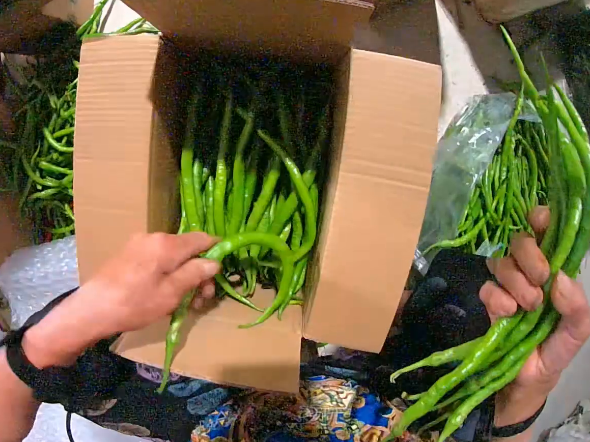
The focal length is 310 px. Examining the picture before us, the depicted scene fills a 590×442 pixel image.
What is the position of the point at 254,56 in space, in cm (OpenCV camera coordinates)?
(-4.0, -19.4, 33.1)

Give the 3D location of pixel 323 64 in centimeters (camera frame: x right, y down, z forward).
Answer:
(4.2, -18.3, 34.0)

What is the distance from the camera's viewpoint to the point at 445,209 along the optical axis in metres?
0.474

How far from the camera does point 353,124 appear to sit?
0.257 metres

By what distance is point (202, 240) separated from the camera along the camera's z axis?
0.254 m

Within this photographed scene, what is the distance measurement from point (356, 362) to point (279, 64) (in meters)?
0.401

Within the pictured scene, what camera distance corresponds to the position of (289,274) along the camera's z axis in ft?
1.091

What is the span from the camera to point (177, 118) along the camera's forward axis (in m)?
0.316

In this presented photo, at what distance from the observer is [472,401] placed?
0.573ft

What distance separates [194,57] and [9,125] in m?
0.441

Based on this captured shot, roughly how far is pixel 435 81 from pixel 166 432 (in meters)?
0.501

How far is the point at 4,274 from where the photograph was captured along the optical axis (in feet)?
1.350

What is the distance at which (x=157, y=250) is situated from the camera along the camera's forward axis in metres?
0.213

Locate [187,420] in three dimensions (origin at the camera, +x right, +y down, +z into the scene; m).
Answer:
(-0.125, 0.269, 0.335)

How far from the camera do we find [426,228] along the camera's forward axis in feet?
1.585
